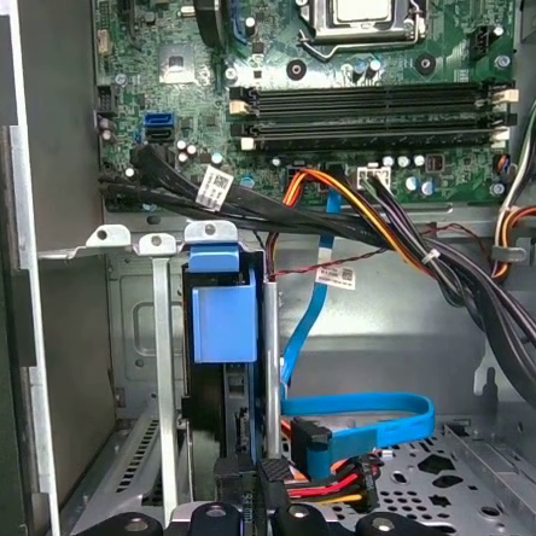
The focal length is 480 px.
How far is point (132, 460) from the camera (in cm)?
25.7
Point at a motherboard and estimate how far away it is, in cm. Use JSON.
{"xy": [257, 89], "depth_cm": 28.3}
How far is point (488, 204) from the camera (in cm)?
29.4
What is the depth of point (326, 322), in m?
0.320
